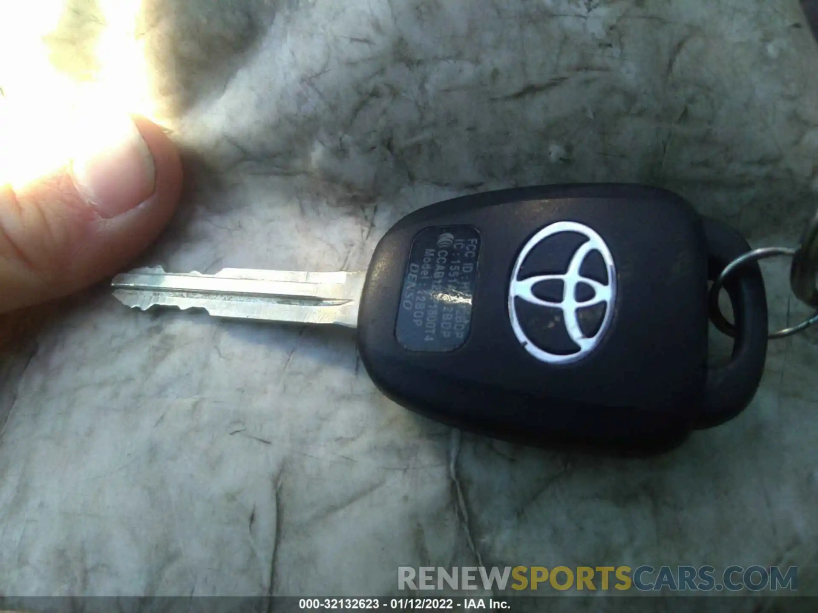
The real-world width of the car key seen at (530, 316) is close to 3.5 cm.
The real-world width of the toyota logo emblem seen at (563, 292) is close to 2.0 cm.
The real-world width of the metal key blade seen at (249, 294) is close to 0.8 cm.
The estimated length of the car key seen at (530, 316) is 9.0 cm.
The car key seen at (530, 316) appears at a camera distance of 13.0 cm.
